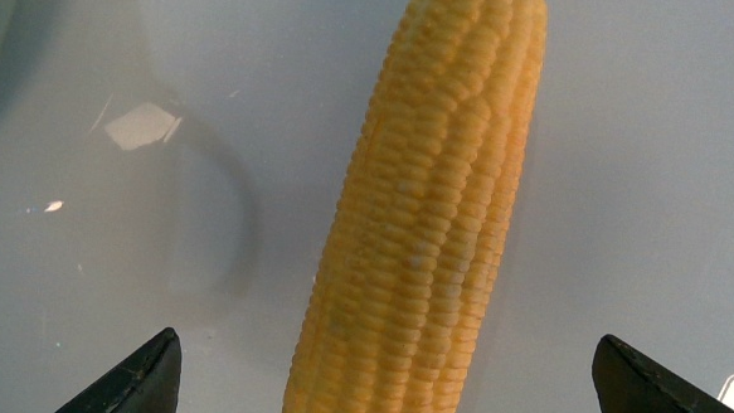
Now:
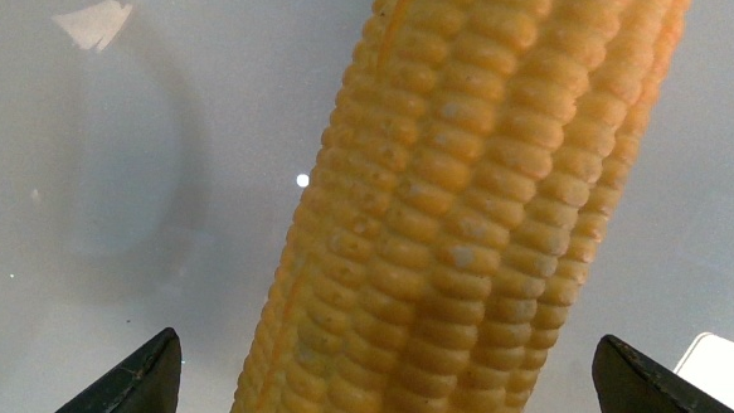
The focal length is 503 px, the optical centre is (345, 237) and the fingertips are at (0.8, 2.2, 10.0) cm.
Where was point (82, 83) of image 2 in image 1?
[176, 170]
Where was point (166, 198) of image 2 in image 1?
[234, 251]
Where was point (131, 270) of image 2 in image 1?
[211, 301]
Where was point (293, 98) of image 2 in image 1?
[317, 180]
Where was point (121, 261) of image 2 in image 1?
[203, 295]
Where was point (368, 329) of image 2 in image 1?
[368, 308]
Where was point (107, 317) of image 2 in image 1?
[194, 335]
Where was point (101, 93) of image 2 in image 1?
[187, 177]
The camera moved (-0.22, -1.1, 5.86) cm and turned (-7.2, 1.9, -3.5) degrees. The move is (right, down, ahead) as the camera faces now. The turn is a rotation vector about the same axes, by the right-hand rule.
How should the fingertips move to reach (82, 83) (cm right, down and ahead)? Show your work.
In image 1: (176, 170)
Lens distortion: small
With the camera's turn undone = (176, 170) rotated by (7.2, -1.9, 3.5) degrees = (159, 92)
Shift in x = 159 - 82 = 77 px
Pixels from centre = 159 - 345 = -186 px
Depth = (focal length * move right - pixels from centre * move ahead) / shift = (503 * (-0.22) - (-186) * 5.86) / 77 = (-110.66 - (-1089.96)) / 77 = 979.3 / 77 = 12.7 cm
Right of the camera = (x - centre x) * depth / focal length = (82 - 345) * 12.7 / 503 = -6.6 cm
Down from the camera = (y - centre y) * depth / focal length = (83 - 237) * 12.7 / 503 = -3.9 cm
From the fingertips = (right, down, depth) - fingertips = (-6.6, -3.9, 12.7) - (0.8, 2.2, 10.0) = (-7.4, -6.1, 2.7) cm
Is that point where the fingertips would close? no
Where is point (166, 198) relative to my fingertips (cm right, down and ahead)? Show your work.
In image 1: (234, 251)
Lens distortion: small
With the camera's turn undone = (234, 251) rotated by (7.2, -1.9, 3.5) degrees = (217, 180)
Shift in x = 217 - 166 = 51 px
Pixels from centre = 217 - 345 = -128 px
Depth = (focal length * move right - pixels from centre * move ahead) / shift = (503 * (-0.22) - (-128) * 5.86) / 51 = (-110.66 - (-750.08)) / 51 = 639.42 / 51 = 12.5 cm
Right of the camera = (x - centre x) * depth / focal length = (166 - 345) * 12.5 / 503 = -4.4 cm
Down from the camera = (y - centre y) * depth / focal length = (198 - 237) * 12.5 / 503 = -1.0 cm
From the fingertips = (right, down, depth) - fingertips = (-4.4, -1.0, 12.5) - (0.8, 2.2, 10.0) = (-5.2, -3.2, 2.5) cm
Is that point where the fingertips would close? no
